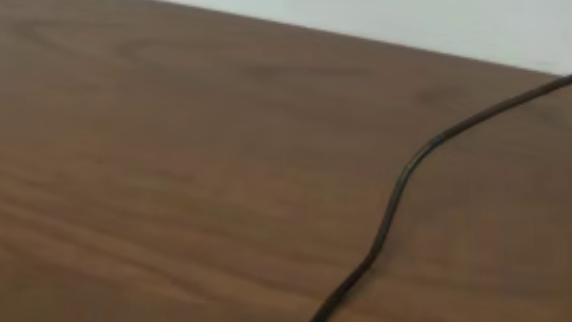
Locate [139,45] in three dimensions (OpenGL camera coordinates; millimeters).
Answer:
(-117, 93, -557)

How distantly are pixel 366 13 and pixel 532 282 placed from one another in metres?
0.304

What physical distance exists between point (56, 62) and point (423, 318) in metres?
0.334

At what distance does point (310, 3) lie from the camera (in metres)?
0.603

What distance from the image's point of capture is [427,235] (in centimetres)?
39.3

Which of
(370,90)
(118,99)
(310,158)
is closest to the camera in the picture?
(310,158)

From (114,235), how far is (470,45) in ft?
1.188

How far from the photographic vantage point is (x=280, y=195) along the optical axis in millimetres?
410

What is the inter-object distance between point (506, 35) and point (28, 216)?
1.336 ft

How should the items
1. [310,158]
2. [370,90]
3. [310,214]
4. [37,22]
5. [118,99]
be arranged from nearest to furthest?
[310,214] → [310,158] → [118,99] → [370,90] → [37,22]

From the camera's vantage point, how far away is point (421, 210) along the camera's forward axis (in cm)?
41.2

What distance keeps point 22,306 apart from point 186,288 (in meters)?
0.075

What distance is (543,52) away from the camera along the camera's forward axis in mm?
580

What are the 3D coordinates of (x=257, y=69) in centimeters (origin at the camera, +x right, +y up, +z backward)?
(-2.2, 7.2, -54.2)

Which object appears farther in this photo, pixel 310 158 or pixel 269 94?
pixel 269 94

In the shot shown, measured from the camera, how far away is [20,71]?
1.643 ft

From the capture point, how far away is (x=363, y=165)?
1.469 ft

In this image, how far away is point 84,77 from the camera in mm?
504

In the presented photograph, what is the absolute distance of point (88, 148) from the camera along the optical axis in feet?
1.412

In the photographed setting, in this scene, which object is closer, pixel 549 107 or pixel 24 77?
pixel 24 77

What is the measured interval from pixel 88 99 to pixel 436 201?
244 mm

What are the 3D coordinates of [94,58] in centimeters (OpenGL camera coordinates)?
(-14.6, 7.9, -53.1)

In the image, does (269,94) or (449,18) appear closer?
(269,94)
